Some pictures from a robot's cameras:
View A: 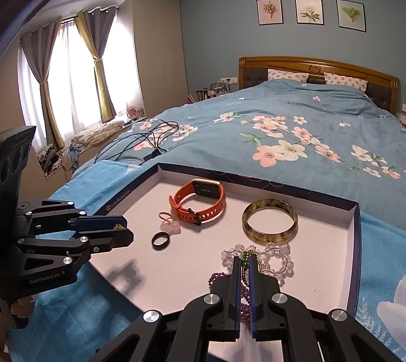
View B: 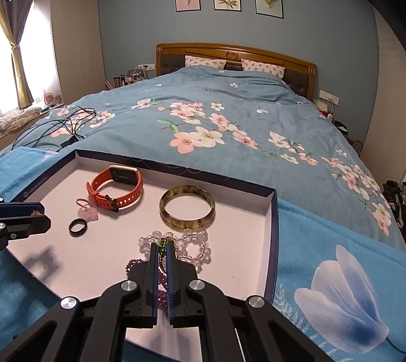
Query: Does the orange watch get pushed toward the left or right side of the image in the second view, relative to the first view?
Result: left
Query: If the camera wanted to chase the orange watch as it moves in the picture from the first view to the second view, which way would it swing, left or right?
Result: left
